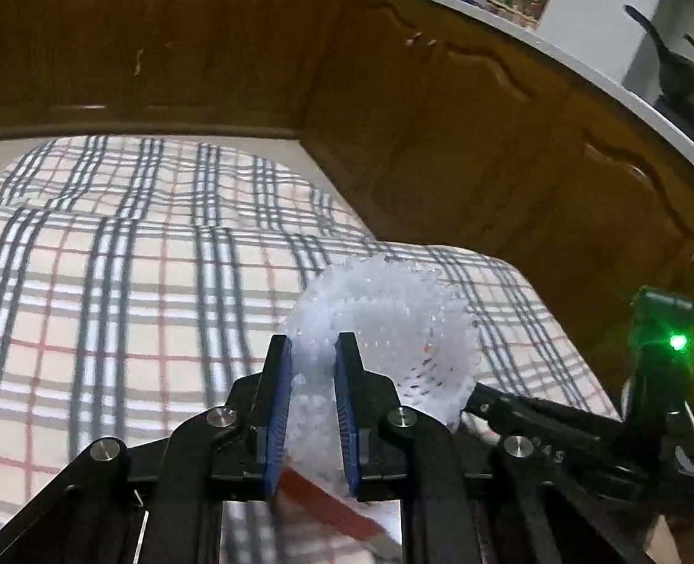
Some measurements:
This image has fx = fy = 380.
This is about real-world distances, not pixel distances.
A straight line from point column 89, row 217 to point column 601, row 33 would be one hundred twenty-four centimetres long.
The real-world distance between point column 400, row 108 and point column 567, row 377 is approximately ninety-three centimetres.
Looking through the camera, point column 400, row 108 is about one hundred five centimetres away.
Seen from the camera, point column 89, row 217 lies at a depth of twenty-five centimetres.
The distance between the lens and point column 513, row 263 is eighty-five centimetres.
The z-distance from the camera to point column 601, row 33 is seventy-four centimetres.
From the camera's viewpoint, the closer of point column 361, row 96 and point column 567, row 377 is point column 567, row 377.
